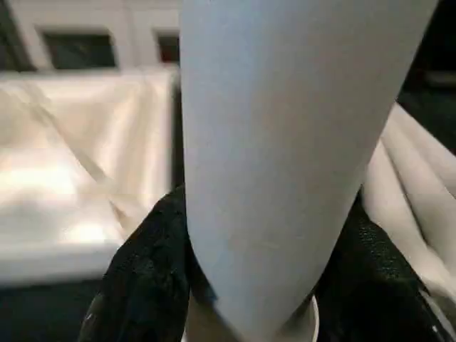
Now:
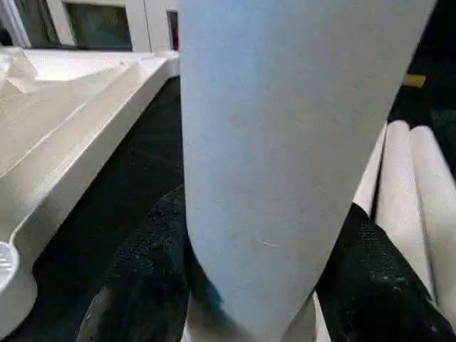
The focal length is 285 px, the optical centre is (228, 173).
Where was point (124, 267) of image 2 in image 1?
on the gripper
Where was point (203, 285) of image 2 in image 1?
on the gripper
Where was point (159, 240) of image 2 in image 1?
on the gripper
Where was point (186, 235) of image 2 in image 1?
on the gripper
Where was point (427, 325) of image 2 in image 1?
on the gripper
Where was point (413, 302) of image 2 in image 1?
on the gripper
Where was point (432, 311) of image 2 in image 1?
on the gripper
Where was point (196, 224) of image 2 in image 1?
on the gripper
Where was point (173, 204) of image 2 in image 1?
on the gripper
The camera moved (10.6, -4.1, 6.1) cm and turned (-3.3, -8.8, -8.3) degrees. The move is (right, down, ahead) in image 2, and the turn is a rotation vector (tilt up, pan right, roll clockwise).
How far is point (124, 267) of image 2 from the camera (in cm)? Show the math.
In image 1: it moves with the camera, so can't triangulate
Depth ≈ 6.2 cm
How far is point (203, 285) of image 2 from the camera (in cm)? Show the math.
In image 1: it moves with the camera, so can't triangulate
Depth ≈ 7.4 cm
